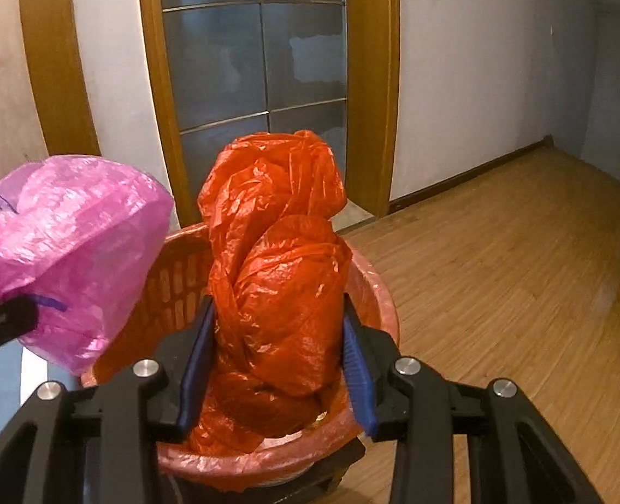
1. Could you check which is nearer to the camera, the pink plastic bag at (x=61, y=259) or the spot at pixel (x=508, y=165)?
It looks like the pink plastic bag at (x=61, y=259) is nearer.
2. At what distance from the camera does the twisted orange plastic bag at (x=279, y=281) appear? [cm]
About 10.1 centimeters from the camera.
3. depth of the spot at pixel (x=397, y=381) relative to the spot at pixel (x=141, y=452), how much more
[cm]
Looks like 2.7 centimeters.
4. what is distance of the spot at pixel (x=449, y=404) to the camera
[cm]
Estimated at 6.7 centimeters.
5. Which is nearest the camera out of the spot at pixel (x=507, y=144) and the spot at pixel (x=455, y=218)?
The spot at pixel (x=455, y=218) is the nearer one.
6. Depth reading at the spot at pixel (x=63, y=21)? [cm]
Close to 54.7 centimeters.
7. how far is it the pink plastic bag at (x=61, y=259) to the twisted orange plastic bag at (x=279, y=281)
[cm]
Estimated: 10.2 centimeters.
